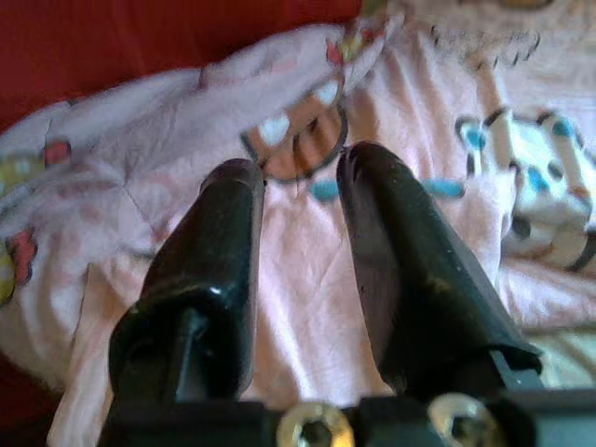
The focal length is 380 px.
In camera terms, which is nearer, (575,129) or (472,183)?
(472,183)

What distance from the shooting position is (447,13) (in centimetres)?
60.6

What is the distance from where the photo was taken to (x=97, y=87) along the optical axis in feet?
1.408

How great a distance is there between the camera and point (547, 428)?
52mm

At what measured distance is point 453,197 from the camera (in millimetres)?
323

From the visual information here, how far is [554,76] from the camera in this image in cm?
51.9

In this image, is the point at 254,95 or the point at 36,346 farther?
the point at 254,95

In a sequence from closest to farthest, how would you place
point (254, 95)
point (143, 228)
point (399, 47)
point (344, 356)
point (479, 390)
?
point (479, 390) → point (344, 356) → point (143, 228) → point (254, 95) → point (399, 47)

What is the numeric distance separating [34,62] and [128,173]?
0.432 ft

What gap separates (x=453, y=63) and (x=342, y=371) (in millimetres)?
463

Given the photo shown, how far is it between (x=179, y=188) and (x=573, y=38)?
62.9 centimetres

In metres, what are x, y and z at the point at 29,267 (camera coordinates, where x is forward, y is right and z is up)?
(0.339, -0.243, -0.043)

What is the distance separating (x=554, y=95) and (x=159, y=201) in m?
0.529

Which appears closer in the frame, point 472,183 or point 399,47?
point 472,183

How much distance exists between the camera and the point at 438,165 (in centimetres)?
41.3

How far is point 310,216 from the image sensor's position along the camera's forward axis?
1.088 ft

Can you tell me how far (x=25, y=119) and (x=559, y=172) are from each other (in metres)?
0.603

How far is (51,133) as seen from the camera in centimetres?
39.3

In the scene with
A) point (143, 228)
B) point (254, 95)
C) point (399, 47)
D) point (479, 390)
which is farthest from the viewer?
point (399, 47)

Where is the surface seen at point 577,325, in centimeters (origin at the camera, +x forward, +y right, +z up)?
(34.4, 26.5, -9.8)

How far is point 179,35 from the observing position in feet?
1.413

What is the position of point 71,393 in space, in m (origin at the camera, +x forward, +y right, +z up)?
(0.305, -0.184, -0.142)

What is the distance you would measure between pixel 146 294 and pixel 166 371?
0.015 m
